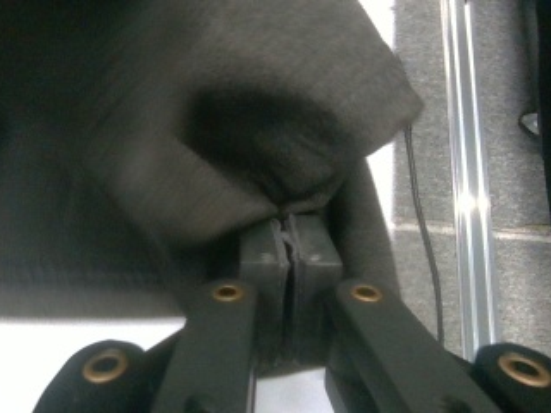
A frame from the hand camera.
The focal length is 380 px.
Of the point at (472,327) and the point at (309,284), the one farther from the camera is the point at (472,327).
The image puts the point at (307,143) at a depth of 4.4 inches.
The distance between the lens and the point at (438,95) is 37.7 inches.
The distance from the point at (472,327) to the point at (307,143) is 34.7 inches.
The z-distance from the camera to the point at (467,155) is 36.3 inches.
